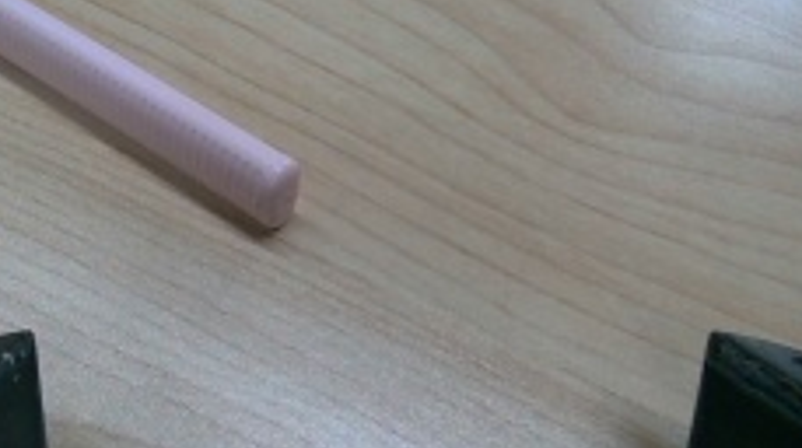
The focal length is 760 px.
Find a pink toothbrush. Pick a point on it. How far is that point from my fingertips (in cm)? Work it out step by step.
Where the fingertips would meet: at (360, 372), depth ≈ 11.2 cm
Pink toothbrush: at (215, 152), depth ≈ 11.9 cm
Forward = object depth - fingertip depth = 11.9 - 11.2 = 0.7 cm
Right of the fingertips ≈ -2.2 cm
Down from the fingertips ≈ -3.4 cm
Distance = sqrt(forward^2 + right^2 + down^2) = sqrt(0.7^2 + (-2.2)^2 + (-3.4)^2) = 4.1 cm
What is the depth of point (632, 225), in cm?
12.2
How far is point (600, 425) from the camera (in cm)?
10.6
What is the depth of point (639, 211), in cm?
12.3
